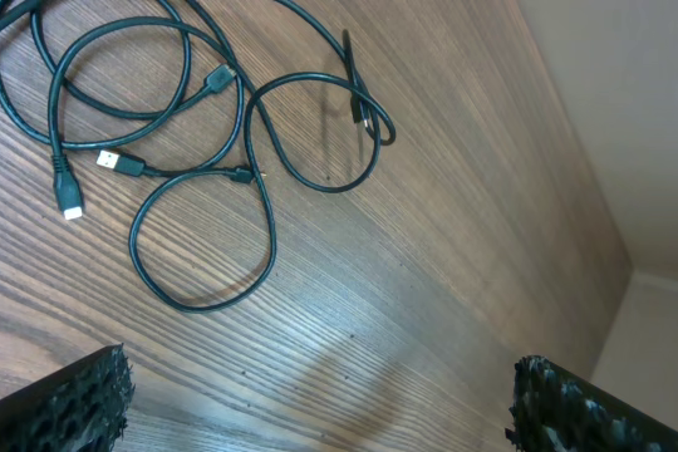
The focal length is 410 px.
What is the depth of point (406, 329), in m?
0.52
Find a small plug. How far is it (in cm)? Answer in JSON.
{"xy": [67, 186], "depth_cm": 27.5}
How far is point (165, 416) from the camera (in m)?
0.35
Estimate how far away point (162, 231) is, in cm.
32.8
